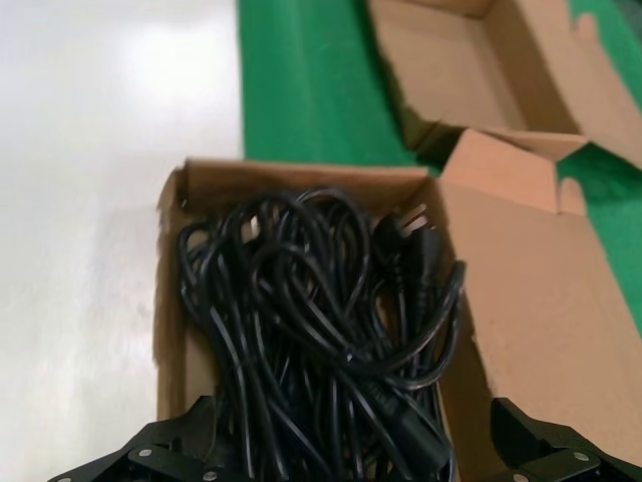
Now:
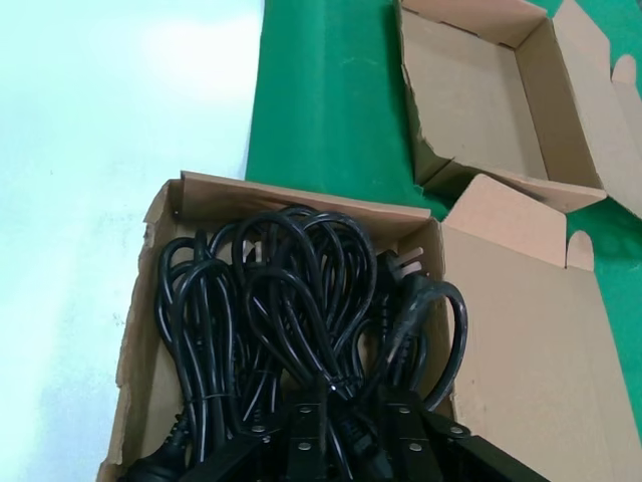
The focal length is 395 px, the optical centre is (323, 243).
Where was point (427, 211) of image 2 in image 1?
[424, 169]
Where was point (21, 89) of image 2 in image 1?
[16, 105]
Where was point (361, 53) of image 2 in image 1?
[336, 37]
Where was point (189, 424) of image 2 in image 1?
[227, 394]
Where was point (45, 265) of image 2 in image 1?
[65, 267]
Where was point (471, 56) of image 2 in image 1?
[440, 29]
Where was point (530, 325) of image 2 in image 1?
[535, 267]
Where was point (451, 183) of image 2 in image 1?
[440, 143]
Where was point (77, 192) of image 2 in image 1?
[85, 195]
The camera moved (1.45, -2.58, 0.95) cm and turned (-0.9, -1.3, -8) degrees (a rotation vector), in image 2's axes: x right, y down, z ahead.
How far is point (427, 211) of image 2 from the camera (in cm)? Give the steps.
Same point in image 1: (424, 169)
Lens distortion: small
With the camera's turn undone = (424, 169) rotated by (0.9, 1.3, 8) degrees = (444, 178)
Disparity in y = 178 − 211 = -33 px
Pixels from centre = 178 − 243 = -65 px
Depth = (focal length × move down − pixels from centre × move ahead) ÷ disparity = (395 × (-2.58) − (-65) × 0.95) ÷ (-33) = (-1019.1 − (-61.75)) ÷ (-33) = -957.35 ÷ (-33) = 29.0 cm
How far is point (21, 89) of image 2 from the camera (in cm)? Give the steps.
Same point in image 1: (16, 105)
Lens distortion: small
With the camera's turn undone = (16, 105) rotated by (0.9, 1.3, 8) degrees = (50, 60)
Disparity in x = 50 − 21 = 29 px
Pixels from centre = 50 − 323 = -273 px
Depth = (focal length × move right − pixels from centre × move ahead) ÷ disparity = (395 × 1.45 − (-273) × 0.95) ÷ 29 = (572.75 − (-259.35)) ÷ 29 = 832.1 ÷ 29 = 28.7 cm
